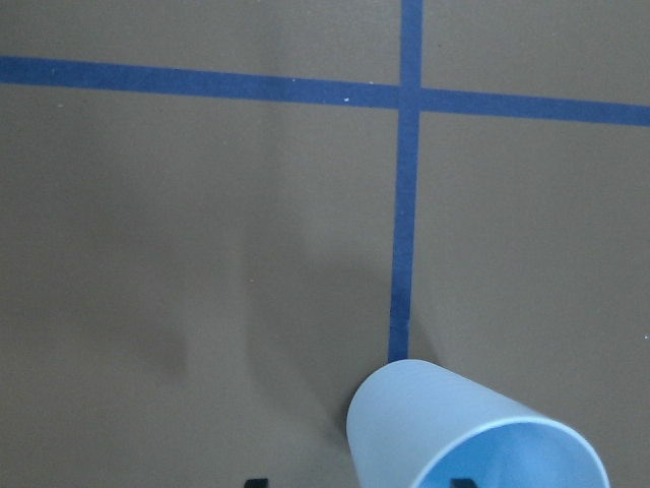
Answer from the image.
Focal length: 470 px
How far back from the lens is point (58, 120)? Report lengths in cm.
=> approximately 18.0 cm
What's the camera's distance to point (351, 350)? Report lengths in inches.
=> approximately 8.5 in
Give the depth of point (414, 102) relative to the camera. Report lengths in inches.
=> approximately 8.2 in
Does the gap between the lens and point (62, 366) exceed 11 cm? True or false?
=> true
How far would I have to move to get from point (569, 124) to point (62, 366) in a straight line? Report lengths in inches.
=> approximately 9.8 in
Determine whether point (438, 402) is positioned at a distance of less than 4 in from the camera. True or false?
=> false
